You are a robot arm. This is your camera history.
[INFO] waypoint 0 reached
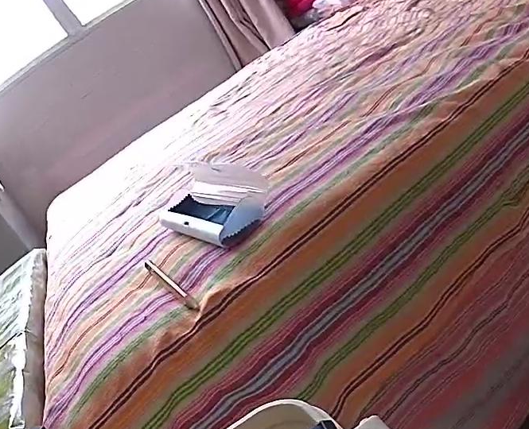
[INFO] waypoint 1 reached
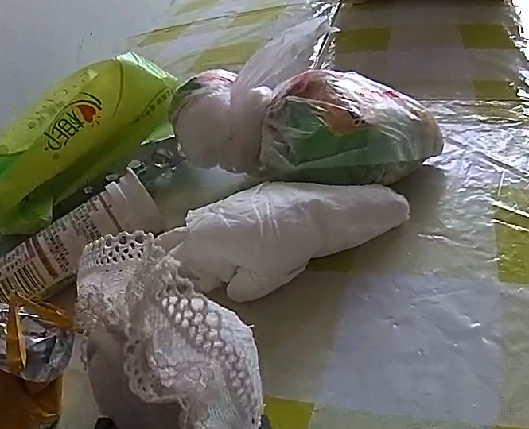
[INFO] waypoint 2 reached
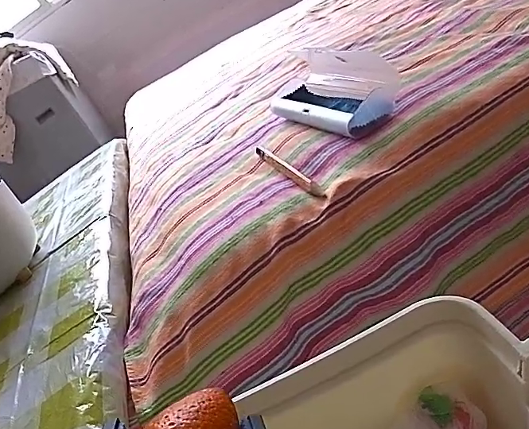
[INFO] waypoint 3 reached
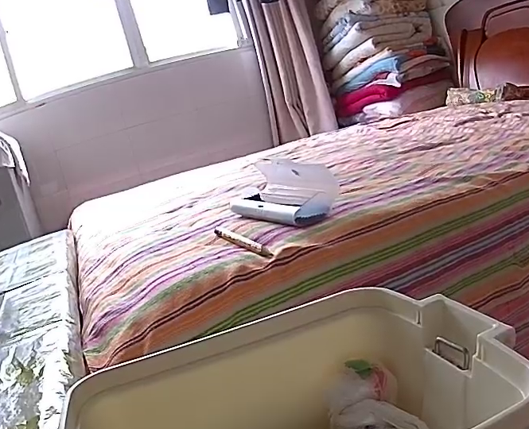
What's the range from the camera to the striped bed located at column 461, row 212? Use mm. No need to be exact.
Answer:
540
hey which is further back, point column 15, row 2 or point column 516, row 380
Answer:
point column 15, row 2
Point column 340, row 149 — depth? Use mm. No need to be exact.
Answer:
1227
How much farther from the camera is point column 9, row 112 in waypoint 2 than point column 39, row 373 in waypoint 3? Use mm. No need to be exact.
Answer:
1660
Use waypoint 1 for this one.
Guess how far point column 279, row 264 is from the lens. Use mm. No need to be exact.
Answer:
166
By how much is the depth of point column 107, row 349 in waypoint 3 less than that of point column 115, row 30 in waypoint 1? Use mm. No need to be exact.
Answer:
459
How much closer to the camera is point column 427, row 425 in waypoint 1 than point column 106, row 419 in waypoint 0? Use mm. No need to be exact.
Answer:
205
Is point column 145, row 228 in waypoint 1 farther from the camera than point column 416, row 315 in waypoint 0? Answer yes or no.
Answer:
No.
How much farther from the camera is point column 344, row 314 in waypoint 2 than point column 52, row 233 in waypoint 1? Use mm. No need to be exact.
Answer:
137
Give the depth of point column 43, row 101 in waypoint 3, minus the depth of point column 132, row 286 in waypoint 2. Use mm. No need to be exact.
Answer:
2189
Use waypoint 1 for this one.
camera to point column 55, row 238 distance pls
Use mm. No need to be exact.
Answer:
203
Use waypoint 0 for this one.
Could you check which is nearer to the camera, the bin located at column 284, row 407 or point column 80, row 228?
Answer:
bin located at column 284, row 407
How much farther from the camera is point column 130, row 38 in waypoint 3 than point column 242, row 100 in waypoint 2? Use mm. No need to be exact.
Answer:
2144
